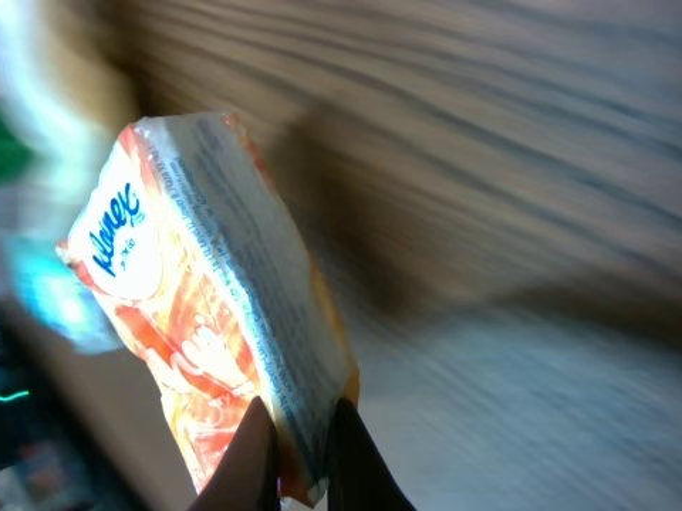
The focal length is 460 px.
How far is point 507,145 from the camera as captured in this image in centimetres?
9.3

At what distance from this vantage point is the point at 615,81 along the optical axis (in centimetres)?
7.8

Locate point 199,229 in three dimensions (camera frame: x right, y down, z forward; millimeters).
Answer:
(-26, -5, 83)

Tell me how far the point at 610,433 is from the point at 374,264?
2.53 inches

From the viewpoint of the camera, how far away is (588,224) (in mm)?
88

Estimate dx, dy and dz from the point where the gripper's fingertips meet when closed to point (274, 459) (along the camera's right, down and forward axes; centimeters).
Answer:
(-0.6, 0.1, -1.6)

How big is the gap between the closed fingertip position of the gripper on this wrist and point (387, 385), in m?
0.05

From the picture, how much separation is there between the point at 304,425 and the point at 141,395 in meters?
0.23

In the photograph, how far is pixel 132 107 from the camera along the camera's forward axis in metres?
0.18

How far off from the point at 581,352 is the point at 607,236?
0.03 metres

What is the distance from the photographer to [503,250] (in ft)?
0.33

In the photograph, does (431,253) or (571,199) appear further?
(431,253)

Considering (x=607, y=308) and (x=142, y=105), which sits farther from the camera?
(x=142, y=105)

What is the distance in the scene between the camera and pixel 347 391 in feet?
0.30

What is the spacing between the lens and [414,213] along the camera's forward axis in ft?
0.37

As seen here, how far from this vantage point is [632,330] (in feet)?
0.29

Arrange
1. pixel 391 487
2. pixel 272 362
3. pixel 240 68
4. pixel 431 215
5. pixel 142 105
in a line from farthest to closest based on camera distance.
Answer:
1. pixel 142 105
2. pixel 240 68
3. pixel 431 215
4. pixel 272 362
5. pixel 391 487

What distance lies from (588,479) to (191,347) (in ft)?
0.31

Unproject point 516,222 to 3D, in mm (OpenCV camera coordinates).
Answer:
(36, -7, 97)

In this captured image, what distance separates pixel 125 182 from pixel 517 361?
0.309 ft

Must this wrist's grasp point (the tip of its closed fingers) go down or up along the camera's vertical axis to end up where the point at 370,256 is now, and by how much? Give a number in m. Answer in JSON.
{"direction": "up", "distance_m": 0.034}

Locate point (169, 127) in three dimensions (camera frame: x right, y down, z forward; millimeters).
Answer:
(-33, -25, 88)

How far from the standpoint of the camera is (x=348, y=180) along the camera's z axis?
12.2cm

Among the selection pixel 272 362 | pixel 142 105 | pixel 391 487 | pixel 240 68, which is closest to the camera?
pixel 391 487

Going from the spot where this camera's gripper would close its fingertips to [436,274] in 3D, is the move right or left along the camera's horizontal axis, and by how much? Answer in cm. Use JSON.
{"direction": "right", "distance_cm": 2.8}

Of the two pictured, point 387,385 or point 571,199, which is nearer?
point 571,199
